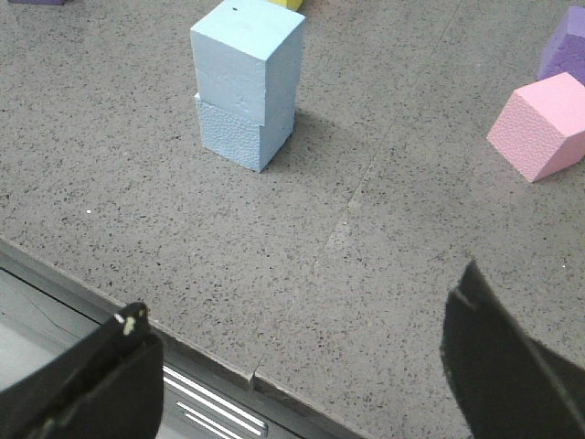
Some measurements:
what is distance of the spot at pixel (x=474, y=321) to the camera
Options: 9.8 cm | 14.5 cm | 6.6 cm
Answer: 9.8 cm
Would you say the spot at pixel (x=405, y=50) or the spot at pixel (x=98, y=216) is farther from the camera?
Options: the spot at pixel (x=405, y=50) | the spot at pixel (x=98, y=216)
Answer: the spot at pixel (x=405, y=50)
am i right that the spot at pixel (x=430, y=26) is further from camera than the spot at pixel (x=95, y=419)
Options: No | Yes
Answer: Yes
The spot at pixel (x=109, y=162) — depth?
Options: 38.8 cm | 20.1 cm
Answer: 38.8 cm
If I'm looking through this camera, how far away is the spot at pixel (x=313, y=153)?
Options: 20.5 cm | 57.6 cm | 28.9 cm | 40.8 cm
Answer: 40.8 cm
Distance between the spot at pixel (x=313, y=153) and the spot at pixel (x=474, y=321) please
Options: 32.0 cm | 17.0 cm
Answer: 32.0 cm
